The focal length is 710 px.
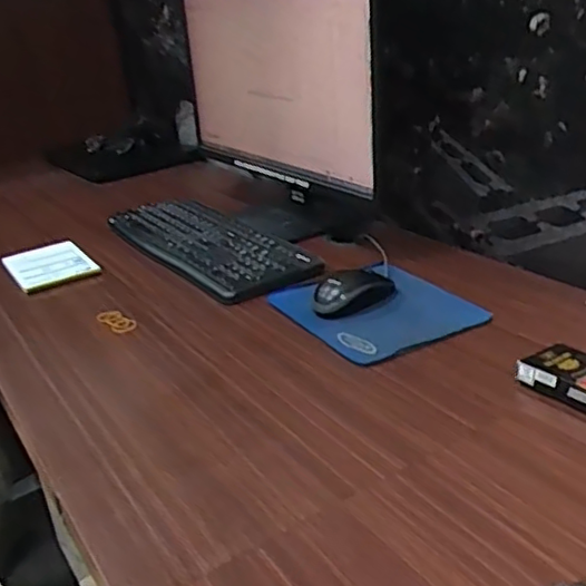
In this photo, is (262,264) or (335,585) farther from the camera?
(262,264)

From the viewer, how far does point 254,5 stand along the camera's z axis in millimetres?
1138

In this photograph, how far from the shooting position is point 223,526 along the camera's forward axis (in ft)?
1.68

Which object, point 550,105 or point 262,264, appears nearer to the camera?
point 550,105

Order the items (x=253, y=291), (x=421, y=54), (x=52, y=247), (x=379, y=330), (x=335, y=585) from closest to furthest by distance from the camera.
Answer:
(x=335, y=585)
(x=379, y=330)
(x=253, y=291)
(x=421, y=54)
(x=52, y=247)

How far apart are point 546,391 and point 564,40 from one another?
1.320ft

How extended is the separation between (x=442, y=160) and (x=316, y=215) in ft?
0.71

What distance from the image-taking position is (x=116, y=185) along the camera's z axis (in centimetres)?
162.0

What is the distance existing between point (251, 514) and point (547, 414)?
0.887ft

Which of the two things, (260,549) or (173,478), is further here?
(173,478)

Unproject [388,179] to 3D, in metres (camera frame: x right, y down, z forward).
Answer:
(0.144, -0.170, 1.067)

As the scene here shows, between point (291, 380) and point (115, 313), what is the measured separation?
26.7 centimetres

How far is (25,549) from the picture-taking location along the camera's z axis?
0.98 meters

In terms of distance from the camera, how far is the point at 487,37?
0.87 m

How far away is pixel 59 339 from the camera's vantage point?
1039 millimetres

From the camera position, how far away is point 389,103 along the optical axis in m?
1.05

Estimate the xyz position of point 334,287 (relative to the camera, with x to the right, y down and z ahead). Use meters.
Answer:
(0.048, -0.006, 0.813)

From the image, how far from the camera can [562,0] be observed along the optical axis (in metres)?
0.76

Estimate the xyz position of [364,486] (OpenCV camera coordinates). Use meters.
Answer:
(0.054, 0.146, 0.529)

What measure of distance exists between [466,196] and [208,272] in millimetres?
370

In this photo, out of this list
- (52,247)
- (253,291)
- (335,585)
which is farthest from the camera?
(52,247)

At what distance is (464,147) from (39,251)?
2.119 ft

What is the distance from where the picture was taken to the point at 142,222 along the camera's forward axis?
1.14 metres
